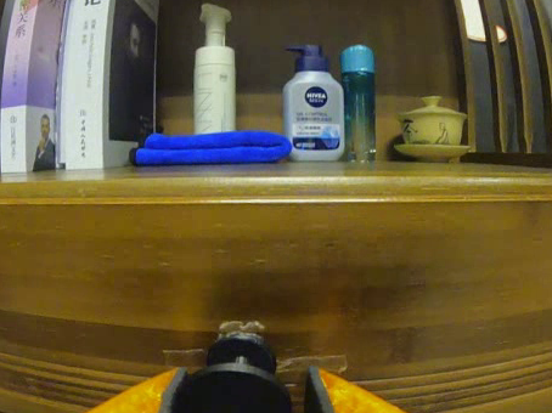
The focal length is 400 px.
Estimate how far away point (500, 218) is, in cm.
14.2
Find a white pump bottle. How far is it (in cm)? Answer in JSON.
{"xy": [214, 73], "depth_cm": 38.3}
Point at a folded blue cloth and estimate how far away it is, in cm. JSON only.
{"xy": [212, 147], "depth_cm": 33.9}
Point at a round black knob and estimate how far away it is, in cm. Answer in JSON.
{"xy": [237, 395], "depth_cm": 12.1}
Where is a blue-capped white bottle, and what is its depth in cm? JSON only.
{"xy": [314, 109], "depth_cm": 38.4}
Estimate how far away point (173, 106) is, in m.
0.487
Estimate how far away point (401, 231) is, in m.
0.144
